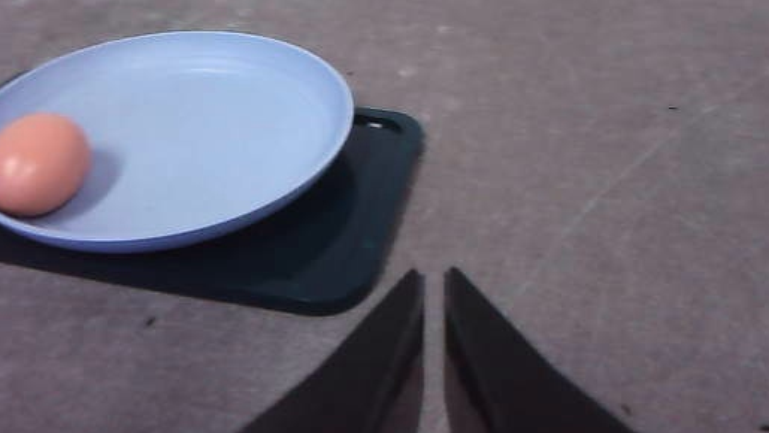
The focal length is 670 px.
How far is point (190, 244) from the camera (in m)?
0.32
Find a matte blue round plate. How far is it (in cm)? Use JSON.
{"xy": [211, 127], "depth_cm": 39.7}
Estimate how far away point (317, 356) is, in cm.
27.6
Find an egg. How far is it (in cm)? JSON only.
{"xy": [35, 164], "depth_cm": 31.1}
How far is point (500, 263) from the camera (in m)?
0.33
